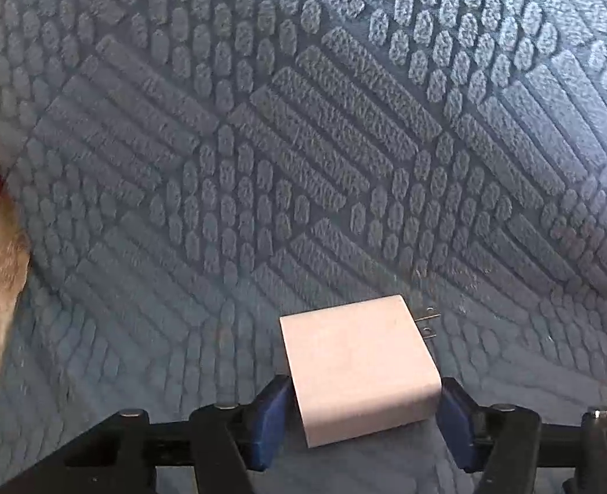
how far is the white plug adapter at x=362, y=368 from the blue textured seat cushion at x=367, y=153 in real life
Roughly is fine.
8 centimetres
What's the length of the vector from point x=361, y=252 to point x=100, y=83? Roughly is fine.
14 centimetres
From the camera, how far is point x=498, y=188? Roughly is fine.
18 centimetres
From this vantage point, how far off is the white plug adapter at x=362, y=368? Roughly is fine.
14 centimetres
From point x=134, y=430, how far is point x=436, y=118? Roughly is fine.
15 centimetres
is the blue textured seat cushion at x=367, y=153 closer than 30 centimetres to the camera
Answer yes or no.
Yes
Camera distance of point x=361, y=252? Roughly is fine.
20 centimetres
